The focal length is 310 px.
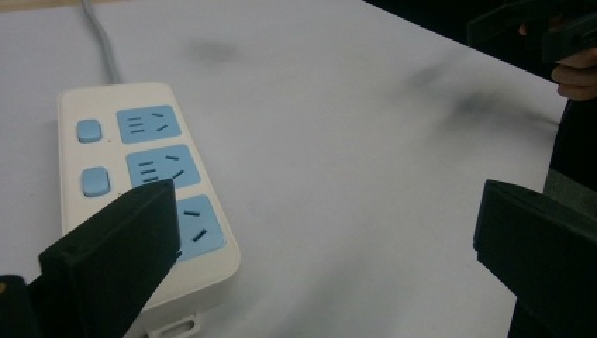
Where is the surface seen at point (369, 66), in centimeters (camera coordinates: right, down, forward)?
(9.2, -12.9, 38.6)

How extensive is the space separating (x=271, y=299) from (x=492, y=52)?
0.602m

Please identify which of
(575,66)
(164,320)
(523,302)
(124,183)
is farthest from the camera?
(575,66)

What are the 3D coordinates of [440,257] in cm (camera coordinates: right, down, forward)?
(9.4, 5.8, 20.0)

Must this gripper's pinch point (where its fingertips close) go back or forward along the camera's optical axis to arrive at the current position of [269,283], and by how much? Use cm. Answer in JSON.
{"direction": "forward", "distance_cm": 5.3}

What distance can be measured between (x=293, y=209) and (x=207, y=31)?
0.895 ft

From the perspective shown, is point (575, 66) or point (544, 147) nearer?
point (575, 66)

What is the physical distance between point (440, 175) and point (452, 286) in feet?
0.338

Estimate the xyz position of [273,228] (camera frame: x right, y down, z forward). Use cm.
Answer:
(-1.4, 3.8, 19.0)

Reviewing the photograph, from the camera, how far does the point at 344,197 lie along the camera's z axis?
0.722 feet

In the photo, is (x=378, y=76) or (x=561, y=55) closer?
(x=561, y=55)

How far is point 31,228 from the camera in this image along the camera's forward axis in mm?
161

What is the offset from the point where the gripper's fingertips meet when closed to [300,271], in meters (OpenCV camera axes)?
(-0.009, 0.052, 0.061)

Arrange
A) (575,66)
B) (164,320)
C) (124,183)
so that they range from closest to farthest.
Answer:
(164,320), (124,183), (575,66)

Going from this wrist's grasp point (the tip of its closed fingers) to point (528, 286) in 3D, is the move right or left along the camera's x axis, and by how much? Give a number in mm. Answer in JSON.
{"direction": "right", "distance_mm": 41}

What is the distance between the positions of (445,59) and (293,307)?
0.446 meters

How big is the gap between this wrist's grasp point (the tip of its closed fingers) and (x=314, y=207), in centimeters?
9.8

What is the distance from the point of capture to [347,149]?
0.260 m

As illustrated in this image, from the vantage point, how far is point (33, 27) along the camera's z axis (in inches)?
11.66

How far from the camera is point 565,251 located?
0.061 metres

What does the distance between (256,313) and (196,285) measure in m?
0.040

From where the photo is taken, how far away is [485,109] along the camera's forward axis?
367 millimetres

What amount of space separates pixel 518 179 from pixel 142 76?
1.169 ft

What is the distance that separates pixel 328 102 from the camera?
1.008 feet

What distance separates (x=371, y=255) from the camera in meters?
0.190

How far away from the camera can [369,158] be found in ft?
0.845
